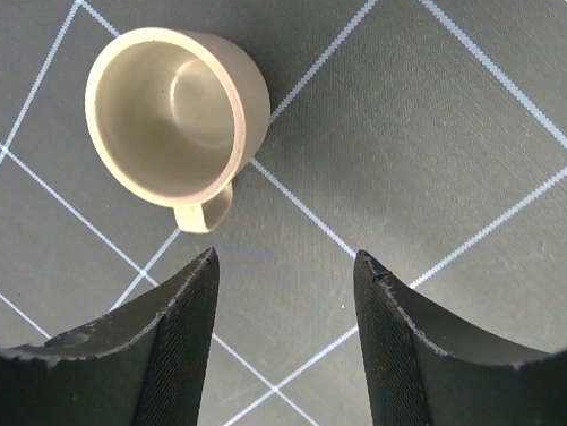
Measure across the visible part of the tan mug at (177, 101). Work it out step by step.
Physical size ≈ 6.9 cm
Edges: (133, 192), (211, 35)
Apparent size = √((211 - 133)² + (192 - 35)²) = 175 px
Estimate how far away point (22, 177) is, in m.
0.263
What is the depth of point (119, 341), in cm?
7.5
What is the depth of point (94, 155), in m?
0.245
